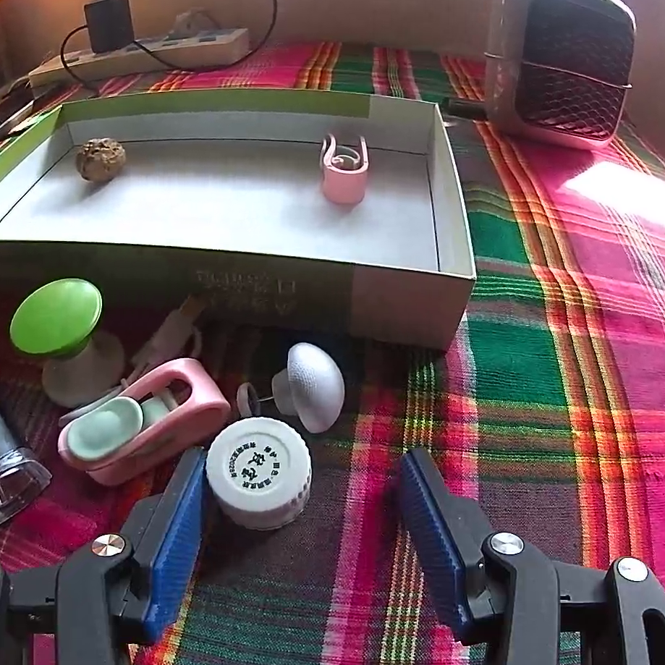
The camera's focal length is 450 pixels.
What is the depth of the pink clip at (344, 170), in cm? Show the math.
Physical size ≈ 2.2 cm
Opposite edges: (320, 168), (367, 173)
Size in pixels = √((367 - 320)² + (173 - 168)²) = 47 px
Depth = focal length × physical size / size in pixels = 450 × 2.2 / 47 = 21.1 cm
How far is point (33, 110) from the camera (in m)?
0.332
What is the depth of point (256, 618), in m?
0.101
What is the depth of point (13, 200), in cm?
21.5
